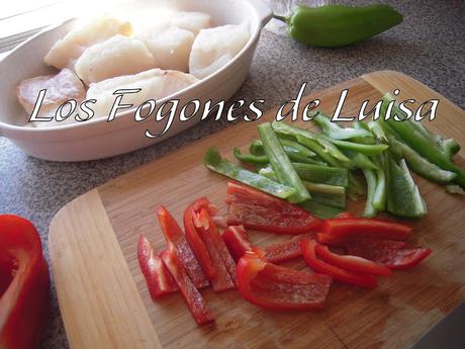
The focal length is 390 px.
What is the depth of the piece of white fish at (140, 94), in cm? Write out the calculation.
Opposite edges: (89, 107), (190, 74)
True span ≈ 8.7 cm
Span in the image = √((190 - 89)² + (107 - 74)²) = 106 px
Distance from the camera = focal length · true span / span in the image = 390 · 8.7 / 106 = 32.0 cm
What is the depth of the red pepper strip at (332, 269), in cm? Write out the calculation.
Opposite edges: (301, 242), (374, 286)
True span ≈ 5.5 cm
Span in the image = √((374 - 301)² + (286 - 242)²) = 85 px
Distance from the camera = focal length · true span / span in the image = 390 · 5.5 / 85 = 25.2 cm
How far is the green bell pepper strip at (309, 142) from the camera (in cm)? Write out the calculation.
Opposite edges: (274, 120), (351, 166)
True span ≈ 7.5 cm
Span in the image = √((351 - 274)² + (166 - 120)²) = 90 px
Distance from the camera = focal length · true span / span in the image = 390 · 7.5 / 90 = 32.5 cm
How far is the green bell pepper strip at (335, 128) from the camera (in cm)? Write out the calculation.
Opposite edges: (312, 115), (372, 138)
True span ≈ 5.5 cm
Span in the image = √((372 - 312)² + (138 - 115)²) = 64 px
Distance from the camera = focal length · true span / span in the image = 390 · 5.5 / 64 = 33.5 cm
